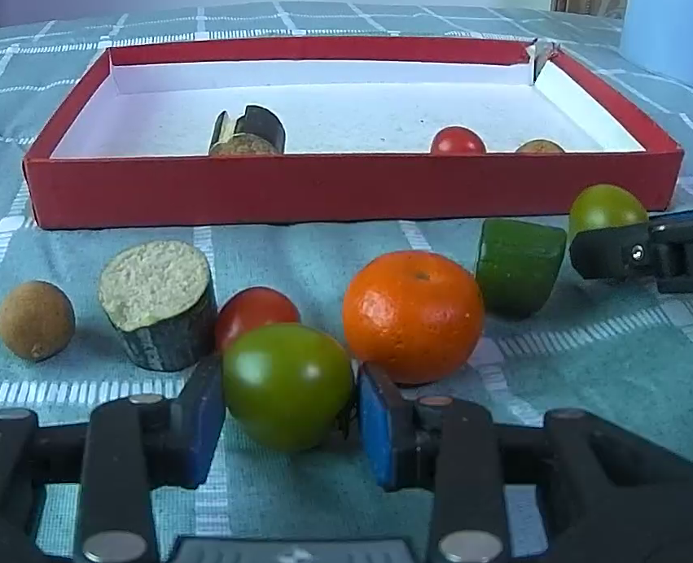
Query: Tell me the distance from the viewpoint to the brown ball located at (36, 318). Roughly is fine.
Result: That's 17 centimetres.
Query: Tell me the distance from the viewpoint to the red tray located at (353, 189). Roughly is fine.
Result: That's 25 centimetres.
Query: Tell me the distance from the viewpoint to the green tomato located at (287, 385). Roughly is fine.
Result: That's 14 centimetres.
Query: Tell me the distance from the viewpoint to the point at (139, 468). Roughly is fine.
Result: That's 8 centimetres.
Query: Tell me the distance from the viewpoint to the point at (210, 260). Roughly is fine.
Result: That's 23 centimetres.
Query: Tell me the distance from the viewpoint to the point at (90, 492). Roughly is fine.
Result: That's 7 centimetres.
